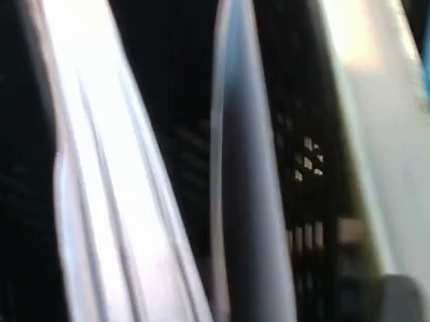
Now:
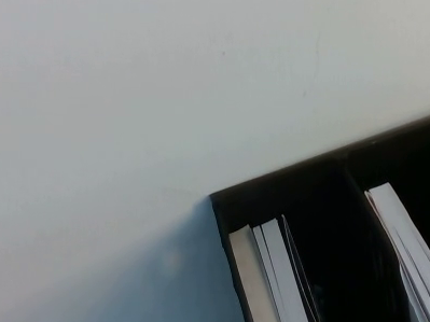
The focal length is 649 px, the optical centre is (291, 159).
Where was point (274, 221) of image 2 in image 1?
out of view
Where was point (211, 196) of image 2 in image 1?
out of view
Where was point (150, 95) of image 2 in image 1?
out of view
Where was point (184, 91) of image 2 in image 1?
out of view
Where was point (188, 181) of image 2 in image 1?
out of view
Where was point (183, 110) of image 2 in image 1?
out of view
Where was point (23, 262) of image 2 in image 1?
out of view
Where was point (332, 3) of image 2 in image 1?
out of view
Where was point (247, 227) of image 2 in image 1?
out of view
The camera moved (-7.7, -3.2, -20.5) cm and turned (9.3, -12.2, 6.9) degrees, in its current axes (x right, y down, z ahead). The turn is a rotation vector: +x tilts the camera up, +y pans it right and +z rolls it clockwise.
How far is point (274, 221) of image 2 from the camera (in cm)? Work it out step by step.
In image 1: out of view, so can't triangulate
Estimated depth ≈ 39.5 cm
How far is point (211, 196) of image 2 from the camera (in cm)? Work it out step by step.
In image 1: out of view, so can't triangulate
Estimated depth ≈ 37.8 cm
